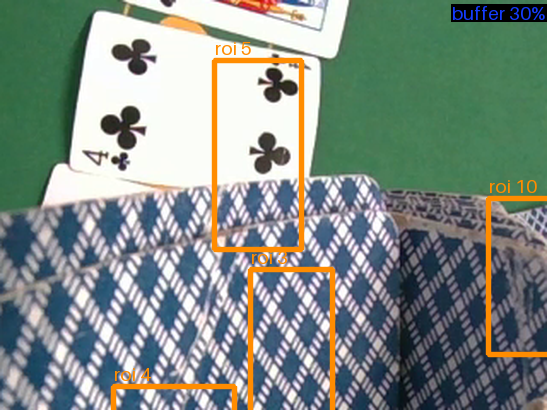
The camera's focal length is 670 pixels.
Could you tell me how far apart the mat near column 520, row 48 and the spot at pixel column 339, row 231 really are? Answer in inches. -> 9.8 inches
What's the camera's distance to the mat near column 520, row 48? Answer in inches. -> 11.2 inches
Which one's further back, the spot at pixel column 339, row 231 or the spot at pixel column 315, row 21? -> the spot at pixel column 315, row 21
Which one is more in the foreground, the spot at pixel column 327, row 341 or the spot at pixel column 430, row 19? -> the spot at pixel column 327, row 341
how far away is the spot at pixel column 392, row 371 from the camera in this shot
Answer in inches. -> 2.8 inches
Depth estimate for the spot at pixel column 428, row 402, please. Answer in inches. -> 2.7 inches
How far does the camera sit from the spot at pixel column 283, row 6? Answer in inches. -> 10.4 inches
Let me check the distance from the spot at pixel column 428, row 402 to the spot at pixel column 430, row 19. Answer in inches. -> 9.2 inches
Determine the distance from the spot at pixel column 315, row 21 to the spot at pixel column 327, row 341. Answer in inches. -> 8.5 inches
